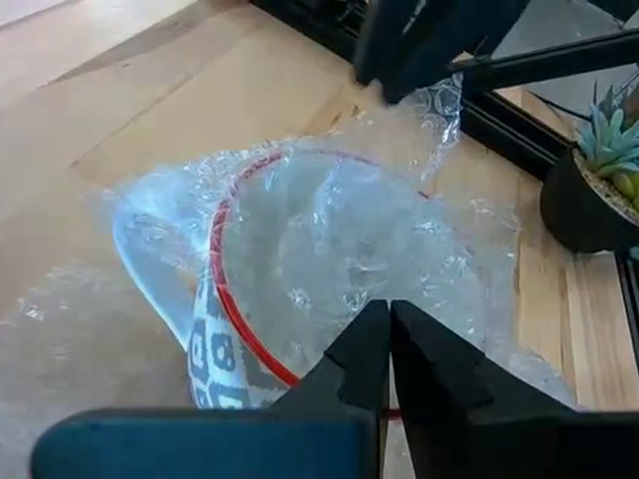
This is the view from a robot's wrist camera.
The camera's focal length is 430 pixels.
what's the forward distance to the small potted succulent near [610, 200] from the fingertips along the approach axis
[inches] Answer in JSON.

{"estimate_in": 8.6}

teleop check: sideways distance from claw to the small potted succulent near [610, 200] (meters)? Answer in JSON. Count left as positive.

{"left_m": -0.185}

